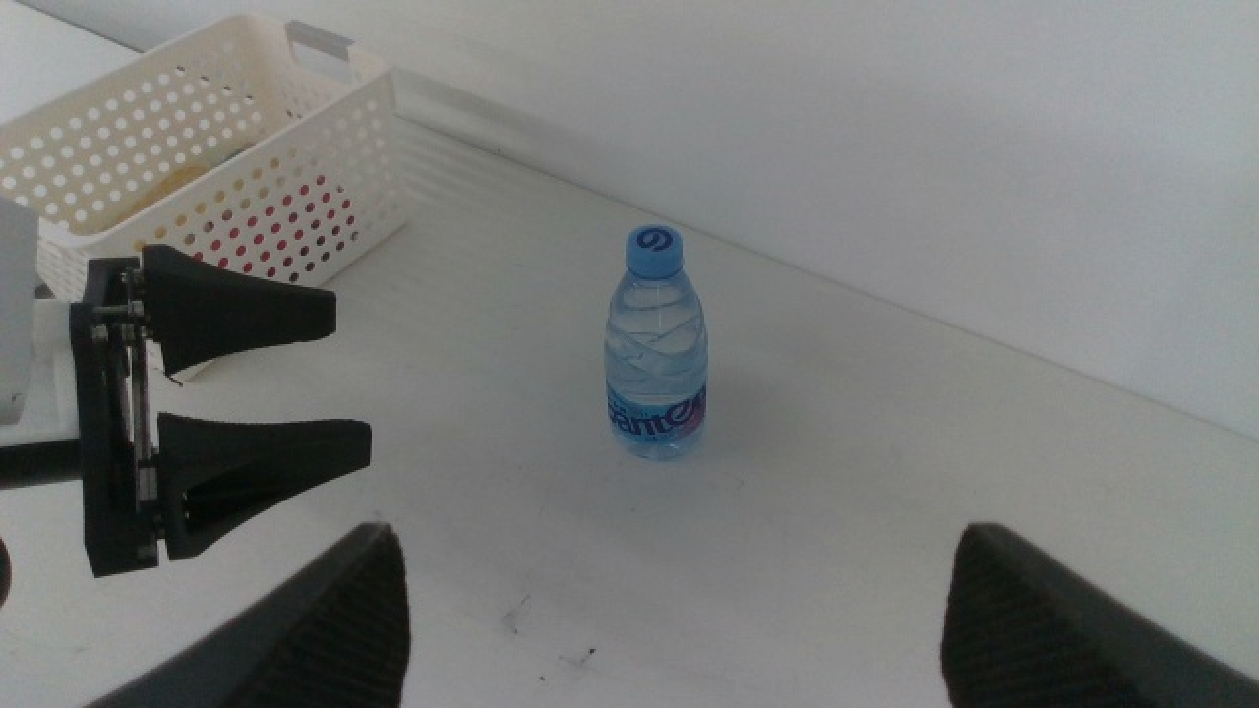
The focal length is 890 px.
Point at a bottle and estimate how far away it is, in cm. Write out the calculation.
Position in the image: (658, 333)
Edge pixels: (606, 342), (707, 342)
Apparent span = 707 - 606 = 101 px
Actual span ≈ 6.0 cm
Depth = focal length × actual span / apparent span = 890 × 6.0 / 101 = 52.9 cm
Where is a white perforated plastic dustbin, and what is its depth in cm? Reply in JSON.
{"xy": [124, 185], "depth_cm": 71.1}
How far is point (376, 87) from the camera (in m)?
0.656
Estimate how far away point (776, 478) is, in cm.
58.7
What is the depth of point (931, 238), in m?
0.647
